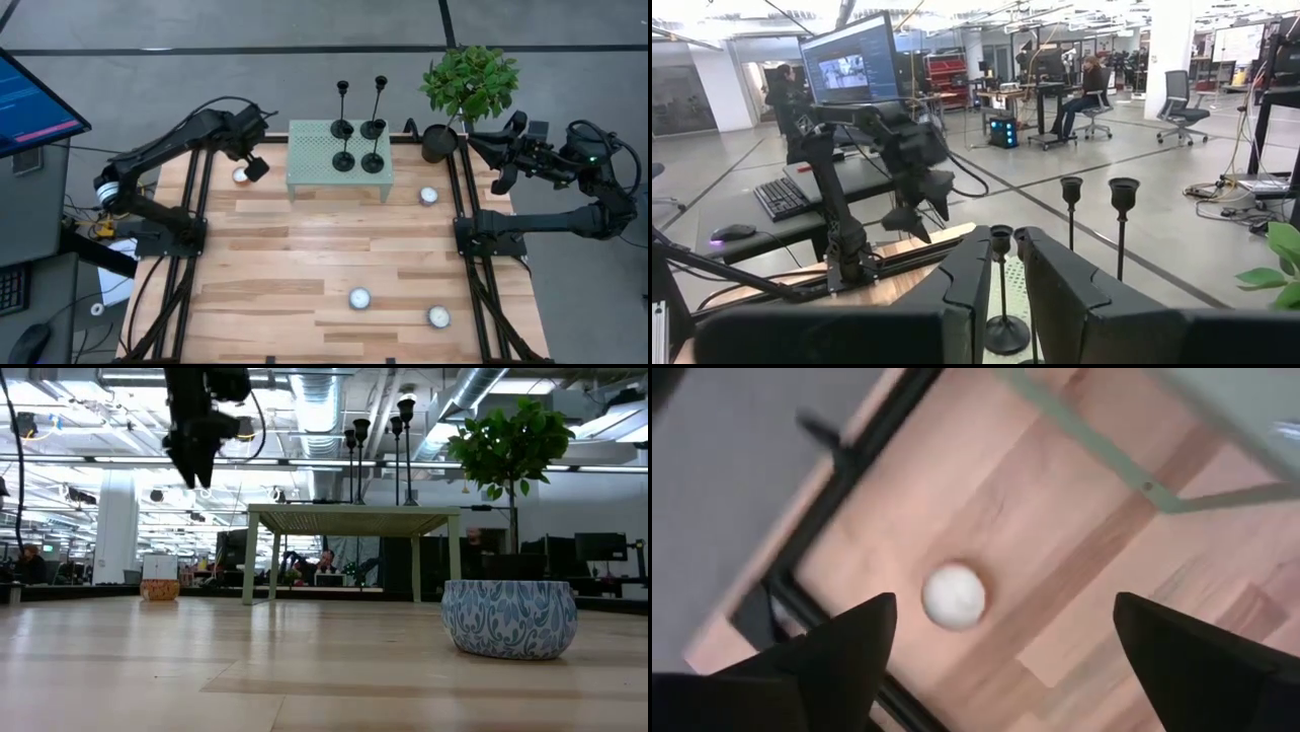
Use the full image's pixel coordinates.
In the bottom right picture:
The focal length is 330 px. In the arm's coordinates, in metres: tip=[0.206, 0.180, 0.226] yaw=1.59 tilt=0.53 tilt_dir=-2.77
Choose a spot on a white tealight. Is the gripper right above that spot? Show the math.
White tealight: pixel (954, 595)
Where the gripper would land: (1033, 603)
Offset right in the picture ≈ -0.065 m
Offset up in the picture ≈ 0.008 m
Picture right, in the arm's axes = (cos(yaw), sin(yaw)) = (cos(1.59), sin(1.59)) = (-0.019, 1.000)
Picture up, in the arm's axes = (-sin(yaw), cos(yaw)) = (-1.000, -0.019)
Move = offset right × picture right + offset up × picture up = -0.065 × (-0.019, 1.000) + 0.008 × (-1.000, -0.019) = (-0.007, -0.065) m
Goal = tip + move = (0.206, 0.180) + (-0.007, -0.065) = (0.199, 0.115) m
Distance to move = √((-0.007)² + (-0.065)²) = 0.065 m
Lined up (within 0.02 m)? 0.065 ≥ 0.02, so no
